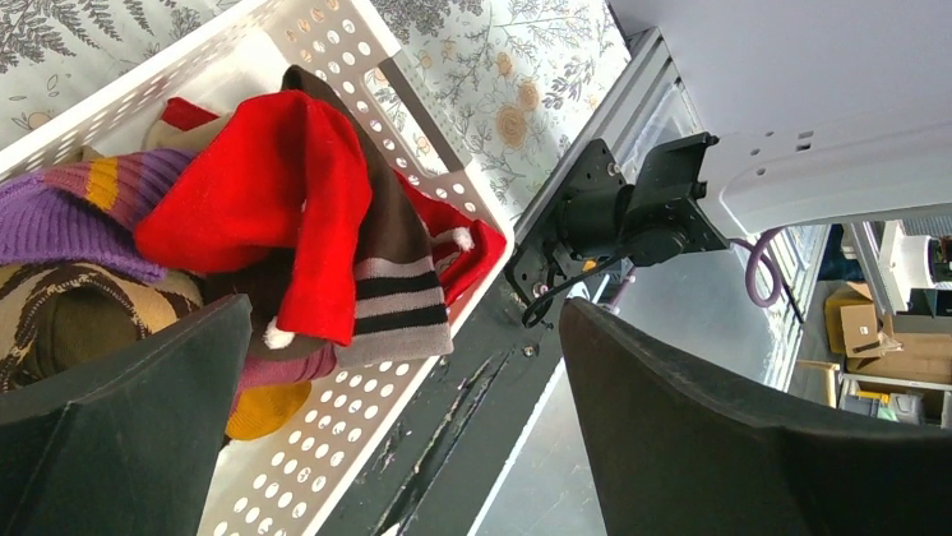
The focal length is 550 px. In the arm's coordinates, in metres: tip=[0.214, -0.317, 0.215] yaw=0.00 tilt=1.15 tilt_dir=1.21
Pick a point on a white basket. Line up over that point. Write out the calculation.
White basket: at (308, 22)
Going straight down, the gripper lands at: (183, 310)
Error right in the image ≈ 0.045 m
Error up in the image ≈ 0.168 m
Image right, in the arm's axes = (cos(yaw), sin(yaw)) = (cos(0.00), sin(0.00)) = (1.000, 0.000)
Image up, in the arm's axes = (-sin(yaw), cos(yaw)) = (0.000, 1.000)
Move = error right × image right + error up × image up = 0.045 × (1.000, 0.000) + 0.168 × (0.000, 1.000) = (0.045, 0.168) m
Goal = tip + move = (0.214, -0.317) + (0.045, 0.168) = (0.259, -0.149) m
Distance to move = √(0.045² + 0.168²) = 0.174 m
Lined up already (within 0.02 m)? 0.174 ≥ 0.02, so no
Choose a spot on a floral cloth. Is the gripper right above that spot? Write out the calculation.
Floral cloth: at (22, 9)
Going straight down, the gripper lands at: (183, 310)
Error right in the image ≈ -0.089 m
Error up in the image ≈ 0.149 m
Image right, in the arm's axes = (cos(yaw), sin(yaw)) = (cos(0.00), sin(0.00)) = (1.000, 0.000)
Image up, in the arm's axes = (-sin(yaw), cos(yaw)) = (0.000, 1.000)
Move = error right × image right + error up × image up = -0.089 × (1.000, 0.000) + 0.149 × (0.000, 1.000) = (-0.089, 0.149) m
Goal = tip + move = (0.214, -0.317) + (-0.089, 0.149) = (0.125, -0.168) m
Distance to move = √((-0.089)² + 0.149²) = 0.174 m
Lined up (within 0.02 m)? 0.174 ≥ 0.02, so no
